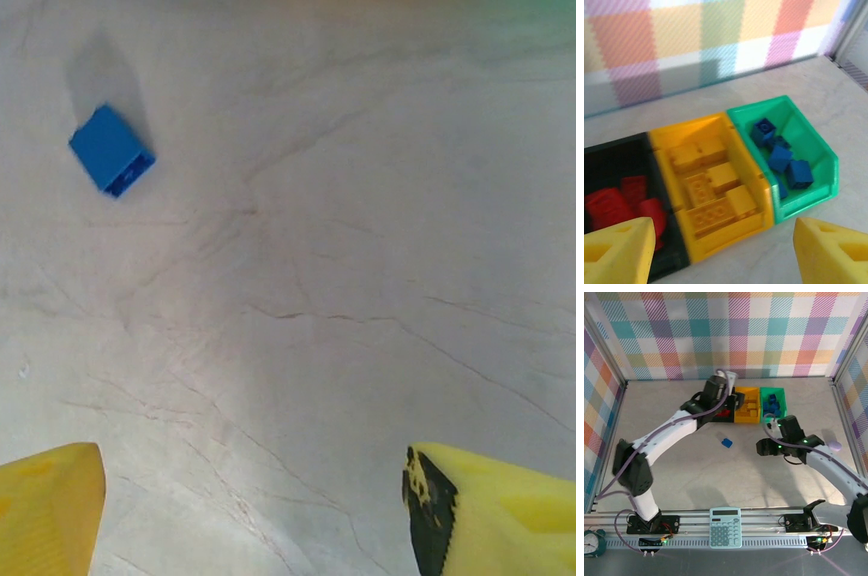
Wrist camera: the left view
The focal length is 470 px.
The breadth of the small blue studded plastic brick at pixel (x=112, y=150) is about 0.04 metres.
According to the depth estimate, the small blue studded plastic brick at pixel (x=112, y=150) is 0.24 metres from the camera.
